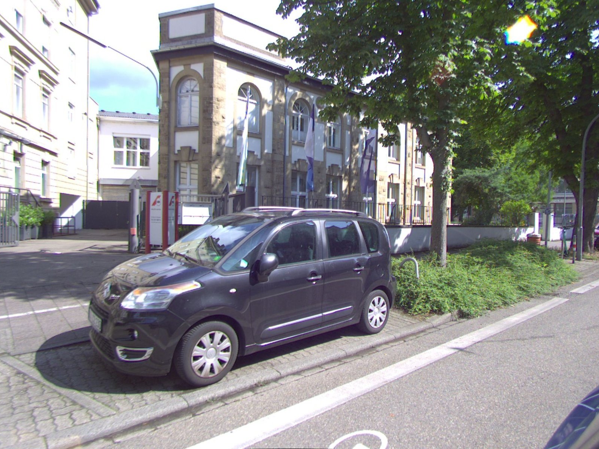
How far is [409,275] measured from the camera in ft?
22.8

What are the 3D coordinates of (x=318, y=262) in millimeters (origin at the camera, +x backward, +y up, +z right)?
(-4249, -414, 217)

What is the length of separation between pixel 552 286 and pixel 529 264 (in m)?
0.69

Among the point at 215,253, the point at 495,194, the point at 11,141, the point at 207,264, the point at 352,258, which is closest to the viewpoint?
the point at 207,264

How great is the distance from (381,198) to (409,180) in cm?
308

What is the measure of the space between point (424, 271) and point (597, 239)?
57.9 feet

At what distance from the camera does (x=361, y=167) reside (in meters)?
14.0

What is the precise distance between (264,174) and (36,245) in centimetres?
918

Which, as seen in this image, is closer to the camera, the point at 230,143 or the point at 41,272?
the point at 41,272

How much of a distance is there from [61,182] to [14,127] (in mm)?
6075

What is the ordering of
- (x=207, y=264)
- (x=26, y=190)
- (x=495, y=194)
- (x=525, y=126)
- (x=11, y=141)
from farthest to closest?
(x=495, y=194)
(x=525, y=126)
(x=26, y=190)
(x=11, y=141)
(x=207, y=264)

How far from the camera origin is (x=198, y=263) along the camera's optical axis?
377 cm

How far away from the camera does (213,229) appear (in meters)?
4.96

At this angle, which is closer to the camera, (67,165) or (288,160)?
(288,160)

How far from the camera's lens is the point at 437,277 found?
6885 millimetres

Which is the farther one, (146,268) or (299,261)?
(299,261)

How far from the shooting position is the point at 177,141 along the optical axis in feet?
51.9

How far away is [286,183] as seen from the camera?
58.5 ft

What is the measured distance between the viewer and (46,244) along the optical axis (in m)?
13.4

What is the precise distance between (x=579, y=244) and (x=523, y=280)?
412 inches

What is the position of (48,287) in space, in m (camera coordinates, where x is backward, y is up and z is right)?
(-6.61, -1.10, -4.52)

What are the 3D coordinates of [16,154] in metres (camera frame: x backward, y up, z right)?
(-17.87, 3.30, -13.87)

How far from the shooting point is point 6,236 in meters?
12.1
